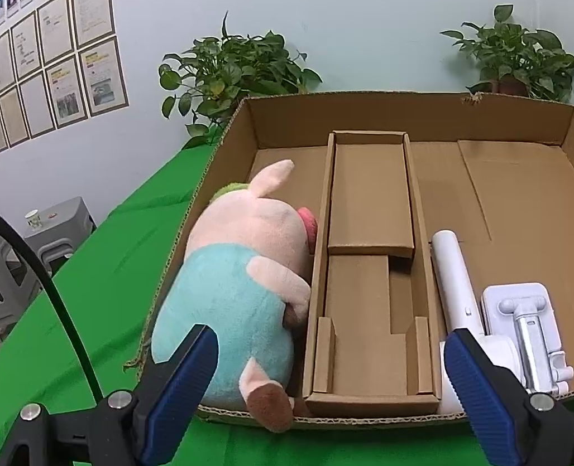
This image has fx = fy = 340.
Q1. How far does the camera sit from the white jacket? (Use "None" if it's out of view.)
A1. None

Q2. Give the 3D distance separating point (295, 131) and the cardboard insert located at (372, 196). (Use "None" if it's out of view.)
A2. Somewhere around 17.2 cm.

